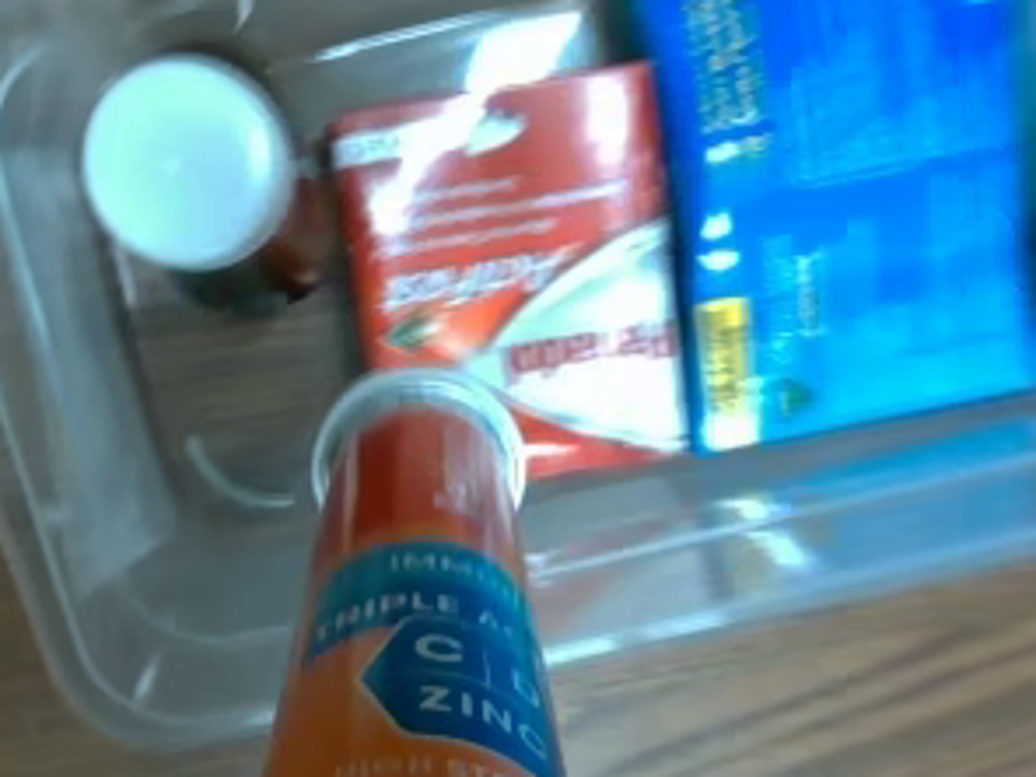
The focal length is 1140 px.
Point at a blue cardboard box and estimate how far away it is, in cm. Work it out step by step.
Location: (831, 19)
Opposite edges: (675, 190), (1021, 139)
Size in pixels = √((1021 − 675)² + (190 − 139)²) = 350 px
Real size ≈ 7.7 cm
Depth = focal length × real size / size in pixels = 1140 × 7.7 / 350 = 25.1 cm
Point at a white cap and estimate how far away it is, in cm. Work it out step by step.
Location: (183, 159)
Opposite edges: (190, 57), (190, 267)
Size in pixels = 267 − 57 = 210 px
Real size ≈ 2.9 cm
Depth = focal length × real size / size in pixels = 1140 × 2.9 / 210 = 15.7 cm
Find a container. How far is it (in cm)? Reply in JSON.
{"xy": [138, 404], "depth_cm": 28.7}
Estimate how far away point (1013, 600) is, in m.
0.319
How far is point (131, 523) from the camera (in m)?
0.264
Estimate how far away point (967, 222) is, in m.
0.251
